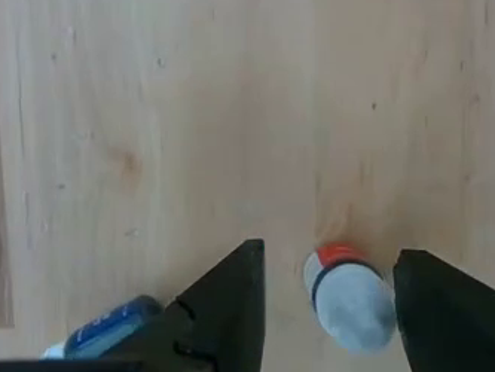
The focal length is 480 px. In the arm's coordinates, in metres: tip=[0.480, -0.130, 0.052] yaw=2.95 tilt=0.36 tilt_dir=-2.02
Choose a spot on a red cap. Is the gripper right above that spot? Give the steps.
Red cap: pixel (347, 298)
Going straight down, the gripper lands at: (335, 262)
Gap right in the image ≈ 0.001 m
Gap up in the image ≈ -0.007 m
Image right, in the arm's axes = (cos(yaw), sin(yaw)) = (cos(2.95), sin(2.95)) = (-0.982, 0.190)
Image up, in the arm's axes = (-sin(yaw), cos(yaw)) = (-0.190, -0.982)
Move = gap right × image right + gap up × image up = 0.001 × (-0.982, 0.190) + (-0.007) × (-0.190, -0.982) = (0.000, 0.007) m
New position = tip + move = (0.480, -0.130) + (0.000, 0.007) = (0.480, -0.123) m
Length of the move = √(0.000² + 0.007²) = 0.007 m
Lined up (within 0.02 m)? 0.007 < 0.02, so yes
